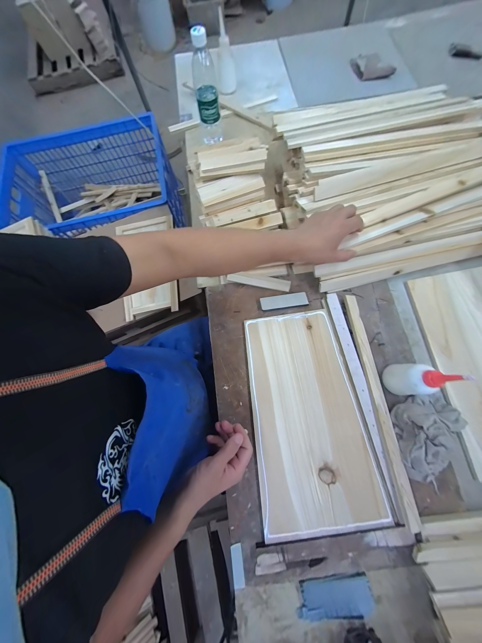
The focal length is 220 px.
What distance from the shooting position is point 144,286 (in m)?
0.353

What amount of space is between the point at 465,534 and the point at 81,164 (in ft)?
7.016

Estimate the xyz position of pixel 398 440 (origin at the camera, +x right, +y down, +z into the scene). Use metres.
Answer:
(0.310, 0.235, 0.427)

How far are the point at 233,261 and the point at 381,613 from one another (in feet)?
2.224

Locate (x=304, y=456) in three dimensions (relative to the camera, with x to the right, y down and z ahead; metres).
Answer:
(0.127, 0.268, 0.430)

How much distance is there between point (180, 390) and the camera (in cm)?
34.7

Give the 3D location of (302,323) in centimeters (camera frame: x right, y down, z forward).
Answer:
(14.6, 0.5, 51.1)

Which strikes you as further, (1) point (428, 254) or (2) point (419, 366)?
(1) point (428, 254)

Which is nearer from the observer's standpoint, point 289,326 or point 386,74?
point 289,326

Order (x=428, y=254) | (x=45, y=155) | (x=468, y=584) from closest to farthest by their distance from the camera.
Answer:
(x=468, y=584) → (x=428, y=254) → (x=45, y=155)

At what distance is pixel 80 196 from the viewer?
1.420 meters

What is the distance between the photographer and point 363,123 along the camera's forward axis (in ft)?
1.813

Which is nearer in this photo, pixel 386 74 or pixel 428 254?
pixel 428 254

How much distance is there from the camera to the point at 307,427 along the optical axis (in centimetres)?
44.8

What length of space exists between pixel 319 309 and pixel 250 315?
16.5cm

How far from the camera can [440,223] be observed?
47.2 cm

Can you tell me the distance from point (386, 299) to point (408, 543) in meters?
0.469

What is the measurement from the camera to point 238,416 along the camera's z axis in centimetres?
46.6

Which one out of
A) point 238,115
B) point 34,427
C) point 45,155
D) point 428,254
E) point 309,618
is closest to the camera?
point 34,427

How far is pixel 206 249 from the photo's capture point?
358mm

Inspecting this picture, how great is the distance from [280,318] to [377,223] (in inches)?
11.30

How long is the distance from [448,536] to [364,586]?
0.169 m

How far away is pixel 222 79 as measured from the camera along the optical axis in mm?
754
